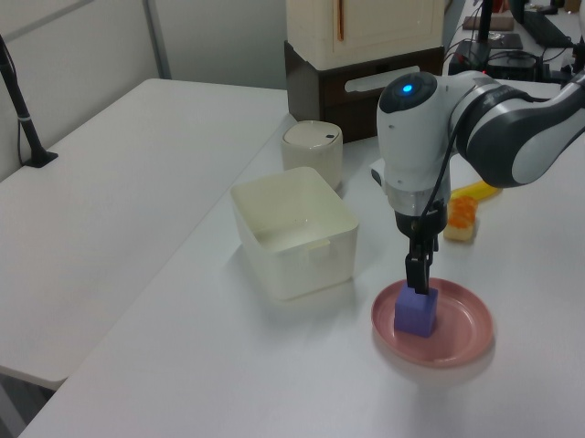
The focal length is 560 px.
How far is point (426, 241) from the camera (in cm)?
81.2
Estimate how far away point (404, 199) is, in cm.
74.3
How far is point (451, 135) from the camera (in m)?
0.704
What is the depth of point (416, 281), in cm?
82.6
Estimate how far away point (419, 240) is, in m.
0.801
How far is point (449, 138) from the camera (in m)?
0.713
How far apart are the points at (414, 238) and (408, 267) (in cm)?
4.3
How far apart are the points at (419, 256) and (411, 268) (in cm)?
2.0
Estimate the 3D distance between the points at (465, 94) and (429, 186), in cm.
12.3
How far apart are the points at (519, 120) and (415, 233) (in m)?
0.227
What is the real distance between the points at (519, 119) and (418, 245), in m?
0.248
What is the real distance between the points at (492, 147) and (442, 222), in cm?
18.2
